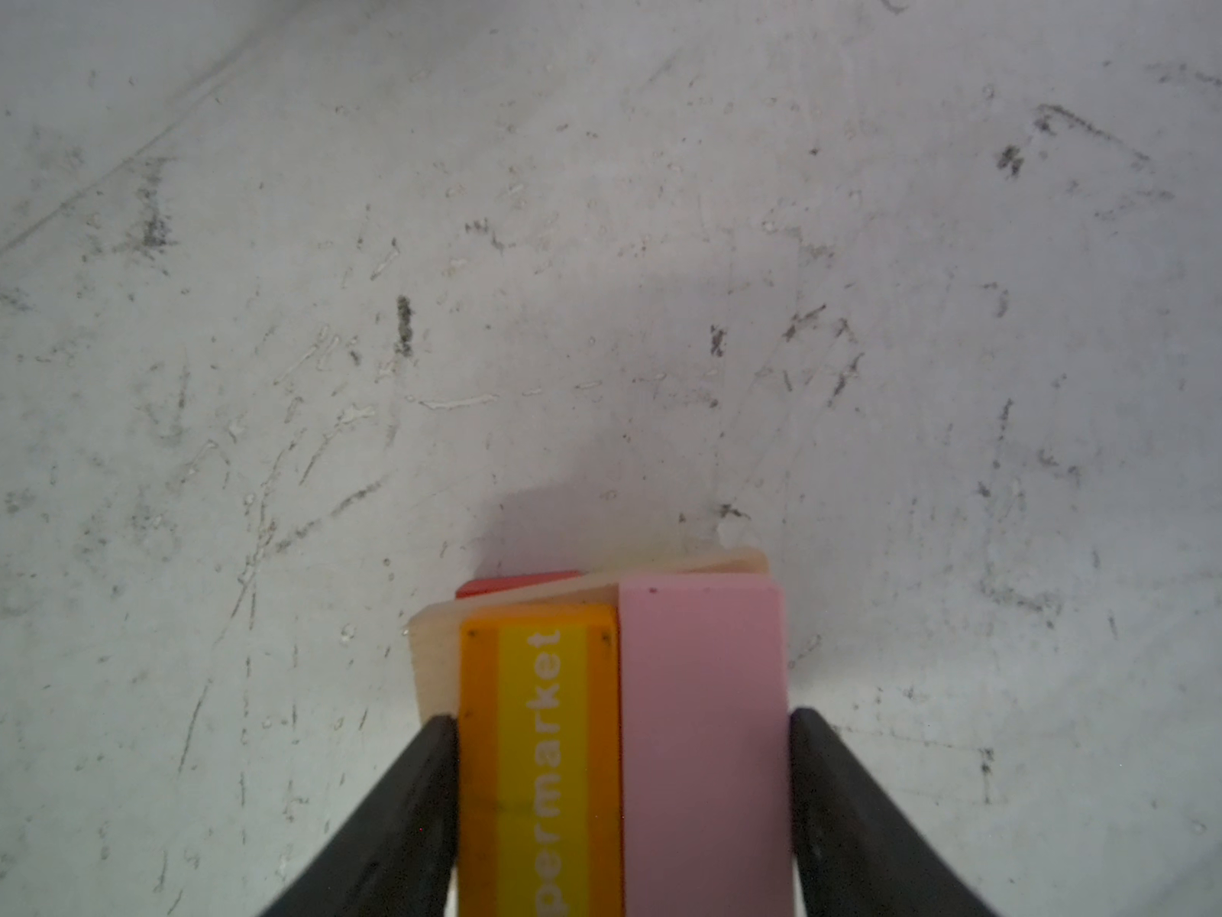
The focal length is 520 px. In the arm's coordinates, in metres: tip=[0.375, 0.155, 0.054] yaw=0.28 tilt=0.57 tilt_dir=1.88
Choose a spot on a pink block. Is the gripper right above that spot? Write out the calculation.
Pink block: at (706, 704)
Where the gripper would land: (612, 738)
Error right in the image: about 0.017 m
Error up in the image: about 0.008 m
Image right, in the arm's axes = (cos(yaw), sin(yaw)) = (cos(0.28), sin(0.28)) = (0.961, 0.276)
Image up, in the arm's axes = (-sin(yaw), cos(yaw)) = (-0.276, 0.961)
Move = error right * image right + error up * image up = 0.017 * (0.961, 0.276) + 0.008 * (-0.276, 0.961) = (0.014, 0.012) m
Target = tip + move = (0.375, 0.155) + (0.014, 0.012) = (0.389, 0.167) m
Distance to move = sqrt(0.014^2 + 0.012^2) = 0.018 m
Lined up (within 0.02 m)? 0.018 < 0.02, so yes
